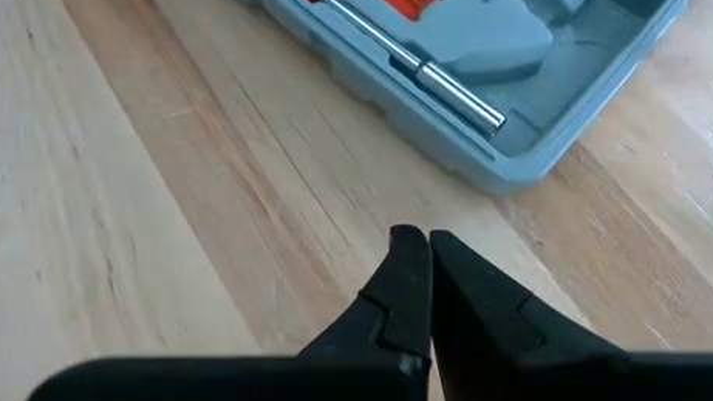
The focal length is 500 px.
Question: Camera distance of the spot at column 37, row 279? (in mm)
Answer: ~154 millimeters

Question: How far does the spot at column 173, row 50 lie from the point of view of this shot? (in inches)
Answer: ~7.4 inches

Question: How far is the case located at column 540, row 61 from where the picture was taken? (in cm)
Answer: ~17.7 centimeters

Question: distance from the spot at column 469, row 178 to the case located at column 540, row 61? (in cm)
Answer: ~5.4 centimeters

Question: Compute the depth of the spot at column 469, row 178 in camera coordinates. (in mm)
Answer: ~165 millimeters

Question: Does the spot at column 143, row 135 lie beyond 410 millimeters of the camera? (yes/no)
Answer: no

